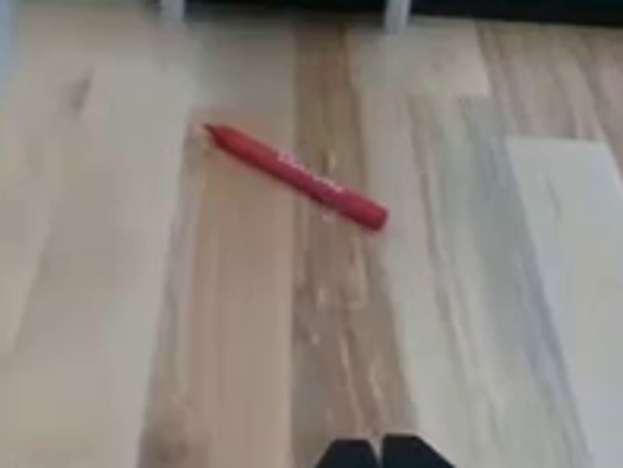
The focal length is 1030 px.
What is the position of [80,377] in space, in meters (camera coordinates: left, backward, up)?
(0.071, -0.311, -0.044)

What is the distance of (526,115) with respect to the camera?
453 millimetres

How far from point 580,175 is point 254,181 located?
131 millimetres

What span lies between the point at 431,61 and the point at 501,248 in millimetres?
135

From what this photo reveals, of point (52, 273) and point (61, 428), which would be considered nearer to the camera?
point (61, 428)

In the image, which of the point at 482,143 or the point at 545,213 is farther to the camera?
the point at 482,143

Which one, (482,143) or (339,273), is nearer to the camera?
(339,273)

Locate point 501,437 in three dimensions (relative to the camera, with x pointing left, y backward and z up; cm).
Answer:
(-5.6, -30.8, -6.1)

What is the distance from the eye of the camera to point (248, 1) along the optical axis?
50.3 cm

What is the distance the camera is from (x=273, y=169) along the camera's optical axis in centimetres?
40.2

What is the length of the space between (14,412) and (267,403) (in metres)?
0.08

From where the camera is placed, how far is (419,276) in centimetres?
36.3

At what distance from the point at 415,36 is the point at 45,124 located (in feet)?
0.61

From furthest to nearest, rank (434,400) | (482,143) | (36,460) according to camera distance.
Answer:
(482,143), (434,400), (36,460)

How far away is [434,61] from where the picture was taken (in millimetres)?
485

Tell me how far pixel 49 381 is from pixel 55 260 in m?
0.06

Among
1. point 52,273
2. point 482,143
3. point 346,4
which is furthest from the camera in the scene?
point 346,4

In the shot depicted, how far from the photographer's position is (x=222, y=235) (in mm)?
371

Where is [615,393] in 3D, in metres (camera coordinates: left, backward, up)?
(-0.095, -0.327, -0.051)

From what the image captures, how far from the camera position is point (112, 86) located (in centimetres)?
44.5

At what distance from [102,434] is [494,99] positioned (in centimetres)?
24.9

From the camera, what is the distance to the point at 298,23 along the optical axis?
0.50 m

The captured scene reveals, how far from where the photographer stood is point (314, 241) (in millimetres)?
373
